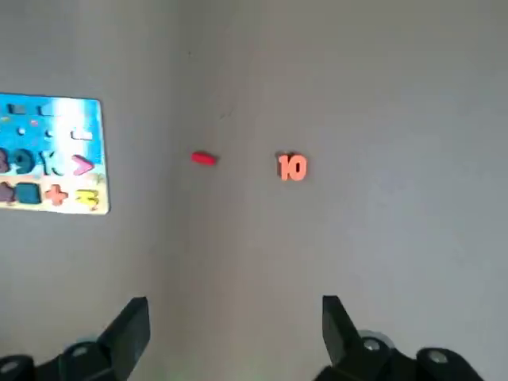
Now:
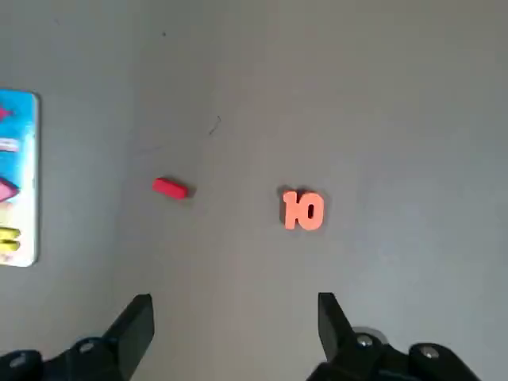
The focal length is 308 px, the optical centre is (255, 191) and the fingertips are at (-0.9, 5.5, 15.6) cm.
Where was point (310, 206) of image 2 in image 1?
[297, 164]
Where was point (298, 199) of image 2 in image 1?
[288, 160]
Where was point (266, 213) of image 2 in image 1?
[267, 171]
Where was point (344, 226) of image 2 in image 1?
[321, 176]
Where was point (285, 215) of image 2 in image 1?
[281, 171]
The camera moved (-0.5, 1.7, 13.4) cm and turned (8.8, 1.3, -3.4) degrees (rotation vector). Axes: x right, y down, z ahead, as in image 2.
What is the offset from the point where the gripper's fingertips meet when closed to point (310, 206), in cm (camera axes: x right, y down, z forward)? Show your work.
Same point in image 1: (297, 164)
Lens distortion: small
With the camera's turn undone = (297, 164) rotated by (-8.8, -1.3, 3.4) degrees = (290, 214)
Disparity in x = 290 − 310 = -20 px
Pixels from centre = 290 − 255 = 35 px
Depth = (focal length × move right − pixels from centre × move ahead) / disparity = (308 × (-0.5) − 35 × 13.4) / (-20) = (-154 − 469) / (-20) = -623 / (-20) = 31.1 cm
Right of the camera = (x − centre x) × depth / focal length = (310 − 255) × 31.1 / 308 = 5.6 cm
Down from the camera = (y − centre y) × depth / focal length = (206 − 191) × 31.1 / 308 = 1.5 cm
From the fingertips = (right, down, depth) − fingertips = (5.6, 1.5, 31.1) − (-0.9, 5.5, 15.6) = (6.5, -4.0, 15.5) cm
Between the fingers? no
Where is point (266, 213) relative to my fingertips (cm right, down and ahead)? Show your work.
Same point in image 1: (267, 171)
Lens distortion: small
With the camera's turn undone = (267, 171) rotated by (-8.8, -1.3, 3.4) degrees = (260, 219)
Disparity in x = 260 − 266 = -6 px, too small to triangulate
Depth ≈ 30.8 cm
Right of the camera = (x − centre x) × depth / focal length = (266 − 255) × 30.8 / 308 = 1.1 cm
Down from the camera = (y − centre y) × depth / focal length = (213 − 191) × 30.8 / 308 = 2.2 cm
From the fingertips = (right, down, depth) − fingertips = (1.1, 2.2, 30.8) − (-0.9, 5.5, 15.6) = (2.0, -3.3, 15.2) cm
Between the fingers? no
